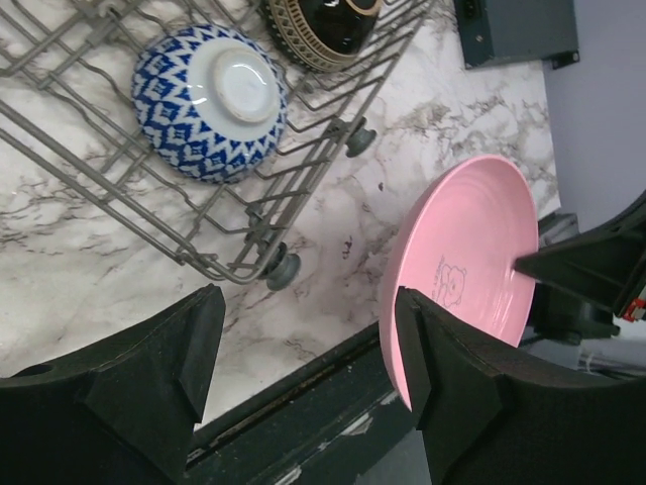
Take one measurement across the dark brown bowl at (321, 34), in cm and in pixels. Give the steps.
Real size ~ 8.6 cm
Opposite edges: (272, 35), (369, 35)
Apparent size = 369 - 272 = 97 px
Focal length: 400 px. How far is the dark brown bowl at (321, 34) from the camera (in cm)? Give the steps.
Depth = focal length * real size / apparent size = 400 * 8.6 / 97 = 35.5 cm
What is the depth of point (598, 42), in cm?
64.9
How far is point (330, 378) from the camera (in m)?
0.403
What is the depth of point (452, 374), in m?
0.086
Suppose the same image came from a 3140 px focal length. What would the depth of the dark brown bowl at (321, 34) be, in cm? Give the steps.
Depth = focal length * real size / apparent size = 3140 * 8.6 / 97 = 278.4 cm
